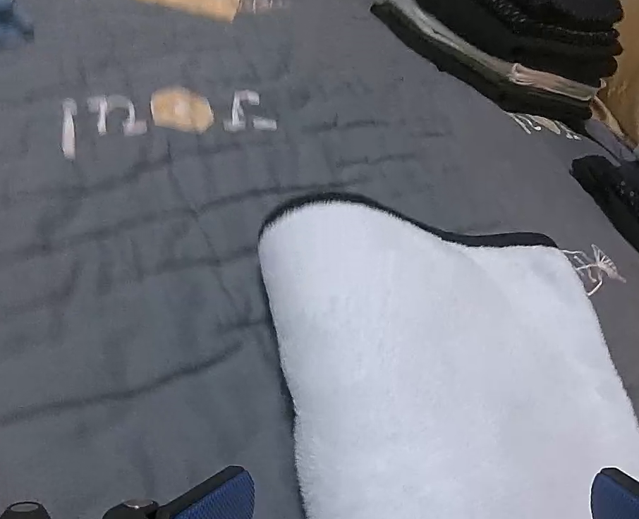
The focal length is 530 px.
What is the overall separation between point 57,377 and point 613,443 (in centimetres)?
30.0

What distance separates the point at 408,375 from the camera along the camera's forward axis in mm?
214

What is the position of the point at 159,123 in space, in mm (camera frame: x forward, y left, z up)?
(411, 134, 114)

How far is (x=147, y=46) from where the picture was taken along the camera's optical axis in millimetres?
516

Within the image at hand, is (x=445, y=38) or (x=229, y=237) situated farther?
(x=445, y=38)

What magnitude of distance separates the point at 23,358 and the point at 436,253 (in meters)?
0.228

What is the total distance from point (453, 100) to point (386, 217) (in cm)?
41.3

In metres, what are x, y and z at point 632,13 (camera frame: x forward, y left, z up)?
(1.300, -0.905, 0.813)

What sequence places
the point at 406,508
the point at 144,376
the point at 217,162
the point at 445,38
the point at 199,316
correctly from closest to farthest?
the point at 406,508 < the point at 144,376 < the point at 199,316 < the point at 217,162 < the point at 445,38

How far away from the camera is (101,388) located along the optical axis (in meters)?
0.236

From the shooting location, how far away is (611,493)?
0.109m

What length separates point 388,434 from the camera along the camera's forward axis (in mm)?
192

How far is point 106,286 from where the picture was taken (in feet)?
0.922

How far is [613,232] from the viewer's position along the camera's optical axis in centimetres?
54.3

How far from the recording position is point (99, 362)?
0.246 metres

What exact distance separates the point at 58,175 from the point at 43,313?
12.0cm

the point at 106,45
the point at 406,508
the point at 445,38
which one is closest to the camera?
the point at 406,508

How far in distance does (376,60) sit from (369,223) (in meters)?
0.469

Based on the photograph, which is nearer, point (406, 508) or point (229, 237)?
point (406, 508)

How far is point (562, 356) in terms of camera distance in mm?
284

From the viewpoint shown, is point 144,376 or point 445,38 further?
point 445,38

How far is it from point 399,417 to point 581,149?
665mm

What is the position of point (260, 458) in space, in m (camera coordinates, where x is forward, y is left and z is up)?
(0.234, 0.030, -0.091)
